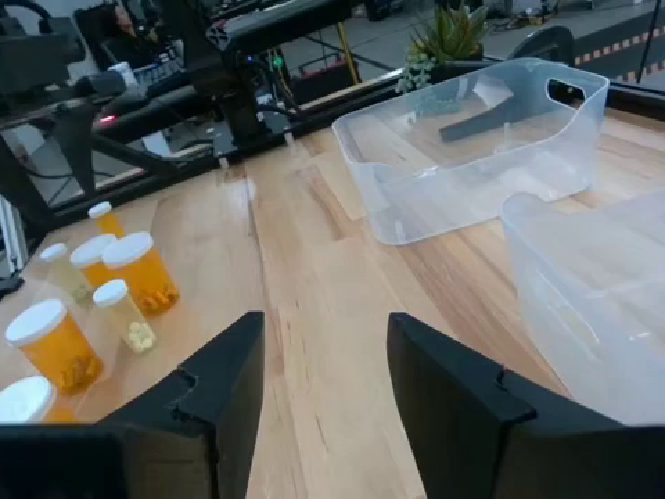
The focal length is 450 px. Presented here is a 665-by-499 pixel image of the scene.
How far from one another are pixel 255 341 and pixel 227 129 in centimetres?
72.3

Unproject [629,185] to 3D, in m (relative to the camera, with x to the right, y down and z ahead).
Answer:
(0.229, -0.050, 0.369)

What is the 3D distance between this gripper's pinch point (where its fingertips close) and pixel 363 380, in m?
0.18

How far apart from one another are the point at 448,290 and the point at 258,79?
1.729 feet

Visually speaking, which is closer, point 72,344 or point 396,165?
point 72,344

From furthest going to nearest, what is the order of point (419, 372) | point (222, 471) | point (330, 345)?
point (330, 345), point (419, 372), point (222, 471)

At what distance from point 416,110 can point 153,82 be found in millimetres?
833

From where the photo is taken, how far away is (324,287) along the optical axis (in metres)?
0.36

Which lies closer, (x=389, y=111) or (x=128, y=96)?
(x=389, y=111)

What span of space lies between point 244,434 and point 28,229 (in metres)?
0.73

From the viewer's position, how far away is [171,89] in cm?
107.8

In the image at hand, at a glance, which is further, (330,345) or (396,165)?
(396,165)

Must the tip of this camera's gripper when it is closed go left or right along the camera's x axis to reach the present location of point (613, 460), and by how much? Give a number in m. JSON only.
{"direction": "right", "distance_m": 0.027}

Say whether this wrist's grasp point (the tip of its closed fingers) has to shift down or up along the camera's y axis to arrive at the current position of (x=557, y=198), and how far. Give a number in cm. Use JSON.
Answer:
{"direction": "up", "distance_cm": 6.0}

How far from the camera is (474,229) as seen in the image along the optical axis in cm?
37.3

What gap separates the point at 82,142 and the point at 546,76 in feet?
1.35

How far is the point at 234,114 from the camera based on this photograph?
674 mm

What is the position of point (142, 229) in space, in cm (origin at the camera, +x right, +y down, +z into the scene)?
(-25.6, -2.7, 58.1)

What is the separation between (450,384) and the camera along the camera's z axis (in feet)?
0.25

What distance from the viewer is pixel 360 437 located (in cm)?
24.3

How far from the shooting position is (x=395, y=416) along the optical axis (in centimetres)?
24.8

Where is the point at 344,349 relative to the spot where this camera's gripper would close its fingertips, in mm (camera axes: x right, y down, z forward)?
(7, 47, 190)

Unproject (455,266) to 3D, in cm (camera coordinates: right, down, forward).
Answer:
(8.9, 1.3, 34.1)

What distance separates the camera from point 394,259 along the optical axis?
1.211 ft

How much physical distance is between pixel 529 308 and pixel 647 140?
26.4 centimetres

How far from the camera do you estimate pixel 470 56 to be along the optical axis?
1.948ft

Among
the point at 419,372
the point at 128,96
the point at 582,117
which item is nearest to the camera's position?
the point at 419,372
